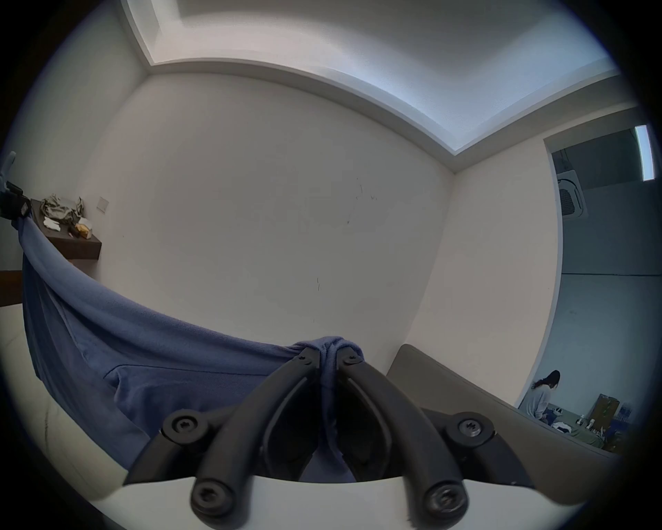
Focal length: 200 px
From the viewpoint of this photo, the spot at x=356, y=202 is 44 inches away.
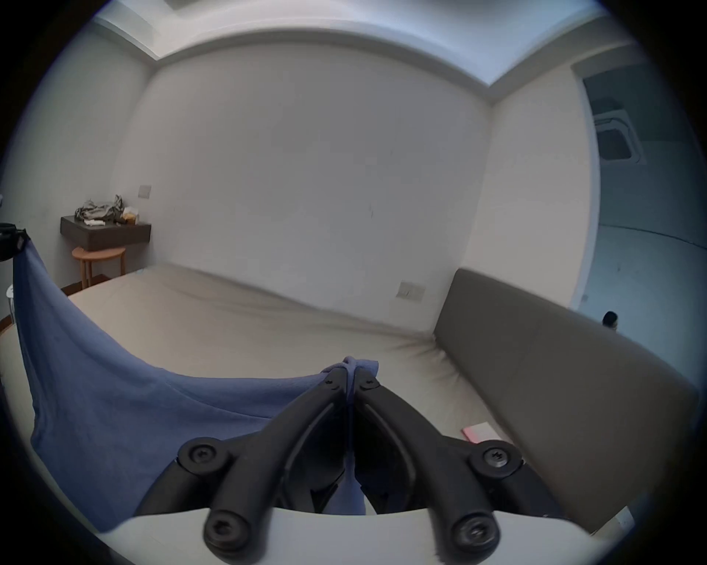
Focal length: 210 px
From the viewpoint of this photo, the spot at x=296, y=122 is 40 inches away.
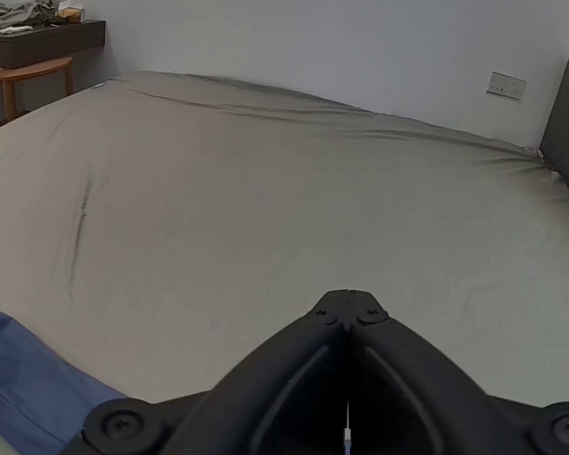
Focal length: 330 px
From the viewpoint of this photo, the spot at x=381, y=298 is 20 inches away.
